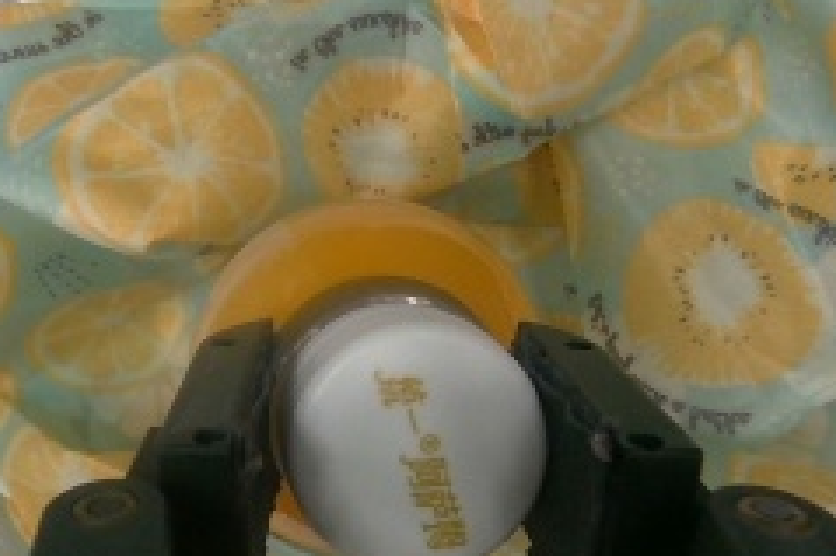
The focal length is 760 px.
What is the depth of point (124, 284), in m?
0.212
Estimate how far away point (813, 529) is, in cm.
6.7
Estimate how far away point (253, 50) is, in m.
0.162
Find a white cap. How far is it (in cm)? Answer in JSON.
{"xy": [407, 407], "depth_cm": 8.7}
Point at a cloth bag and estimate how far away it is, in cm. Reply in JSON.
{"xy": [669, 106], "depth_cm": 19.6}
